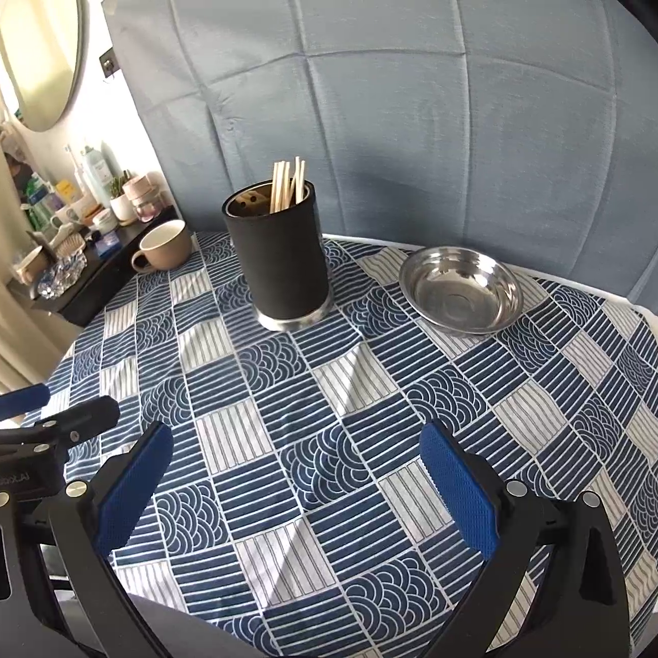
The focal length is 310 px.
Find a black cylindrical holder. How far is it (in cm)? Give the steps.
Location: (280, 254)
Endpoints: (239, 262), (321, 249)
Apparent size = √((321 - 239)² + (262 - 249)²) = 83 px
Real size ≈ 9.6 cm
Distance from the camera = focal length · real size / apparent size = 310 · 9.6 / 83 = 35.9 cm
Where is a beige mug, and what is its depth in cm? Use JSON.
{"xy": [165, 247], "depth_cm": 51.7}
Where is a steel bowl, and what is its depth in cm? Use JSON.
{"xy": [463, 291], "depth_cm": 38.4}
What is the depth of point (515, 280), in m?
0.326
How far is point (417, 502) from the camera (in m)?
0.238
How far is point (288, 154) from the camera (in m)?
0.427
